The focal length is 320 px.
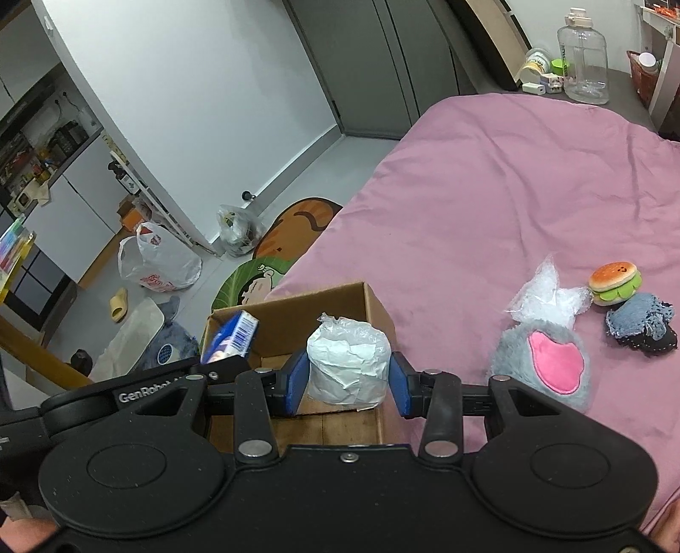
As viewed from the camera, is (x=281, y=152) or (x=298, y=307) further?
(x=281, y=152)

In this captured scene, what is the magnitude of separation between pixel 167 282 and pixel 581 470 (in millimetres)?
1331

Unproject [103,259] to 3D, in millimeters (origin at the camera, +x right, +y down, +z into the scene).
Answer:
(-1714, -156, 1716)

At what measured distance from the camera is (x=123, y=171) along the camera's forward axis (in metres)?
1.044

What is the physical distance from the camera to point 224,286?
112.0 centimetres

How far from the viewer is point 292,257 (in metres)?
1.089

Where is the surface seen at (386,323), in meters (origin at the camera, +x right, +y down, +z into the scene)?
(0.030, 0.034, 0.255)

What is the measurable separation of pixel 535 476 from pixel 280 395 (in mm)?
76

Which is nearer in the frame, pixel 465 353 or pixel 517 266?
pixel 465 353

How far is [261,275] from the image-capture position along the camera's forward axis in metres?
1.086

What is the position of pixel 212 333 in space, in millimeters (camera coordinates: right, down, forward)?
(-121, 46, 261)

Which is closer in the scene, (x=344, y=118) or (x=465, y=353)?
(x=465, y=353)

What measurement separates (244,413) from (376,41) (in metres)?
1.326

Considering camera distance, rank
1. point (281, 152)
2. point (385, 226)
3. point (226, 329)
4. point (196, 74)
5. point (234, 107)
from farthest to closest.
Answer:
point (281, 152) > point (234, 107) > point (196, 74) > point (385, 226) > point (226, 329)

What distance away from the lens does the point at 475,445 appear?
206 millimetres

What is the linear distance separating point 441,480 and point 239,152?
1.332 metres

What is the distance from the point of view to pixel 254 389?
0.084m

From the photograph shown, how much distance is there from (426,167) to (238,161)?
995mm

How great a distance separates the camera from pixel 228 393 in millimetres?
88

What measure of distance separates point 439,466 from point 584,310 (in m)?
0.253

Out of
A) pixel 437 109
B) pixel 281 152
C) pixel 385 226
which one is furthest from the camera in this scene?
pixel 281 152

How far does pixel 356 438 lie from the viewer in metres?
0.250

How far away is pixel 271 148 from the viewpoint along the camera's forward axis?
1272 mm
